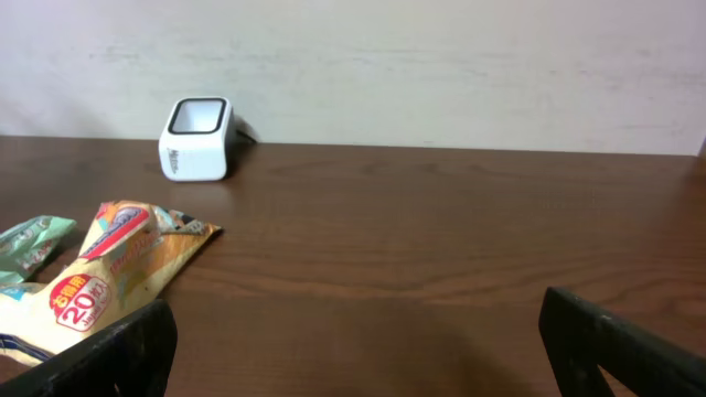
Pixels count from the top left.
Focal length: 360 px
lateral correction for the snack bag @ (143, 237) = left
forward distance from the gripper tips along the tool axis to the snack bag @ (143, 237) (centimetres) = 19.3
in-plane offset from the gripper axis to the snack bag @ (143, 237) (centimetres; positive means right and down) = -18.0, 8.9
